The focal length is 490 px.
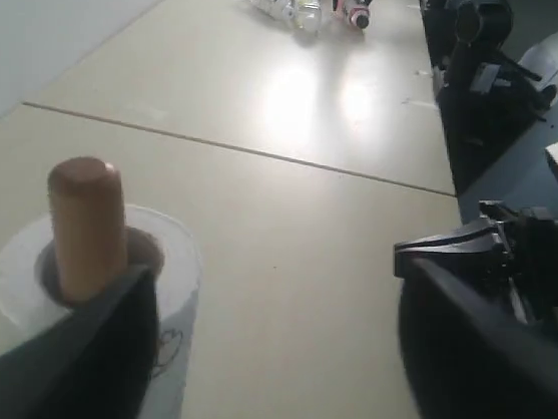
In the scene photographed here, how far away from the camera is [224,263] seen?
0.57m

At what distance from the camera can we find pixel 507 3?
0.88 meters

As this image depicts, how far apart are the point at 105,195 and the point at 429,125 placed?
0.82m

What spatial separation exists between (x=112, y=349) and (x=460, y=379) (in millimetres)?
60

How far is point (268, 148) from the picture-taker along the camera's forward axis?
0.77 meters

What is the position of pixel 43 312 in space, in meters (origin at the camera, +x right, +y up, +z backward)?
(-0.090, -0.039, -0.192)

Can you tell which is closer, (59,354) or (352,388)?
(59,354)

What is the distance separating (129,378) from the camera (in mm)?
97

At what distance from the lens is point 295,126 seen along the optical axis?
2.741ft

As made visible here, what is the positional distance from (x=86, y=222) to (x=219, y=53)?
908 mm

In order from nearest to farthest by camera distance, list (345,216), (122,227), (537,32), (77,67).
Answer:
(122,227) → (345,216) → (77,67) → (537,32)

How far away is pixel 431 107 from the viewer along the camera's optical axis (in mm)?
958

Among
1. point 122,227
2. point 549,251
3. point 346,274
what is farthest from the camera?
point 346,274

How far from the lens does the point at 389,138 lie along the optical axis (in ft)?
2.77

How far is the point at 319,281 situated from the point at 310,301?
0.108ft

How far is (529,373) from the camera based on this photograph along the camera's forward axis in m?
0.07

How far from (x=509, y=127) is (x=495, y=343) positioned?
1.21 meters

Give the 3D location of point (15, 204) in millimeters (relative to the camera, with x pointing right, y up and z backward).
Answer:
(-316, 6, -599)

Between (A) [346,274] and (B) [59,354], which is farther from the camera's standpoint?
(A) [346,274]

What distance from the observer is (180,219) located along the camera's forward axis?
0.62 m

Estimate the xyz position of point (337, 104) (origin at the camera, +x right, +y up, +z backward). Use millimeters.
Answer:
(109, 197, -917)

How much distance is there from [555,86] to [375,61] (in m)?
0.44

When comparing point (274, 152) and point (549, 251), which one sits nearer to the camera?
point (549, 251)
